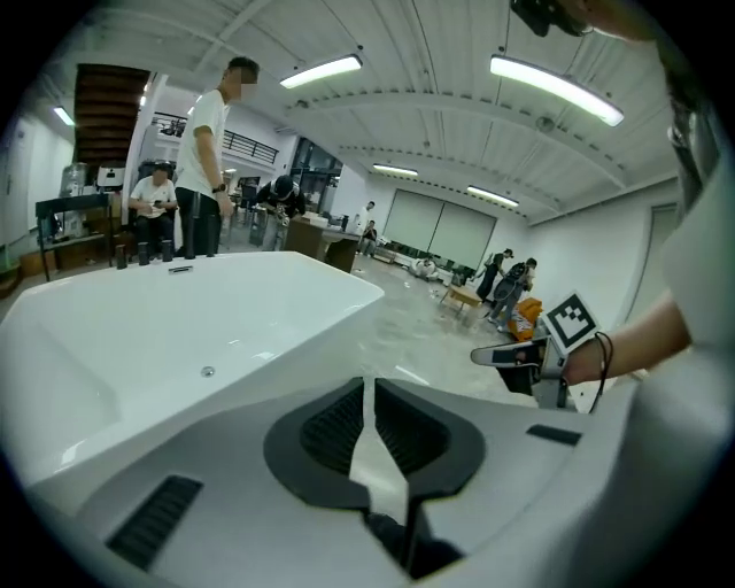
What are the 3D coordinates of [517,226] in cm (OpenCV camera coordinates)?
(436.6, -192.7, 393.7)

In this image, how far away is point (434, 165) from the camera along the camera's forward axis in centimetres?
328.7

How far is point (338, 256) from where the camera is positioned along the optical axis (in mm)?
2345

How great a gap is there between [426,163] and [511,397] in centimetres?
449.6

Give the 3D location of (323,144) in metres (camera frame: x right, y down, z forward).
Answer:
(-1.130, -3.872, 3.627)

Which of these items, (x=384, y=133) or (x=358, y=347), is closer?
(x=358, y=347)

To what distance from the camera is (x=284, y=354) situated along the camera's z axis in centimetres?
35.2

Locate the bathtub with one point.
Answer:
(172, 333)

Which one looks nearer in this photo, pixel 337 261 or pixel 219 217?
pixel 219 217

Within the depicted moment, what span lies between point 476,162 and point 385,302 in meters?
3.487

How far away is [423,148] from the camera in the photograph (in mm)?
3015

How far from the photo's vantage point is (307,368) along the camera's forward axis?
1.542ft

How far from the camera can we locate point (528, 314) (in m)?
2.588

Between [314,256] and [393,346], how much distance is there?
113.8 cm

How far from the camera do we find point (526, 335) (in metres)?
1.943

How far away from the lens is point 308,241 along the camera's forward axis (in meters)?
1.636

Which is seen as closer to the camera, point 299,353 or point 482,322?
point 299,353

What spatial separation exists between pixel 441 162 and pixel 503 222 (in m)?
2.623
